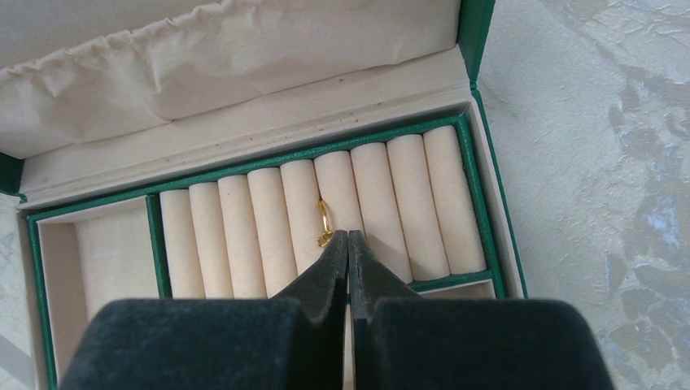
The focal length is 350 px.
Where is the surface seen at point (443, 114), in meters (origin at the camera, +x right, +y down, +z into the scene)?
(0.038, -0.036, 0.148)

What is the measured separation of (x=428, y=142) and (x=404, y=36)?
43mm

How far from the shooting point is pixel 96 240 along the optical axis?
0.613 feet

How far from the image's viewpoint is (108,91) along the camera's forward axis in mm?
134

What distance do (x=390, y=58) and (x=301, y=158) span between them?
2.21 inches

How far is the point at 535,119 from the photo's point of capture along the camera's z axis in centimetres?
19.7

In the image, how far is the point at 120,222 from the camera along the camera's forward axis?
18.6cm

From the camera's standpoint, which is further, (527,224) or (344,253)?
(527,224)

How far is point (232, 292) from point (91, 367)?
13.8 cm

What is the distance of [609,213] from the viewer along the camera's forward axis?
0.19 m

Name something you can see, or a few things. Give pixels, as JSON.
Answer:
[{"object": "glossy gold-toned ring", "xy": [324, 223]}]

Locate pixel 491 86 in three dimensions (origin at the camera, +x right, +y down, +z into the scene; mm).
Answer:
(80, -65, 201)

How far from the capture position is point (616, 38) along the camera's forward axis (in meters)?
0.19

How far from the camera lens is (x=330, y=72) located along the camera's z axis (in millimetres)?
147

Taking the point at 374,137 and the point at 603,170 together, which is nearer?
the point at 374,137

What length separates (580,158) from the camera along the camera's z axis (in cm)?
19.2

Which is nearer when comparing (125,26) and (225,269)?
(125,26)

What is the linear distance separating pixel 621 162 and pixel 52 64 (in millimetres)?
260
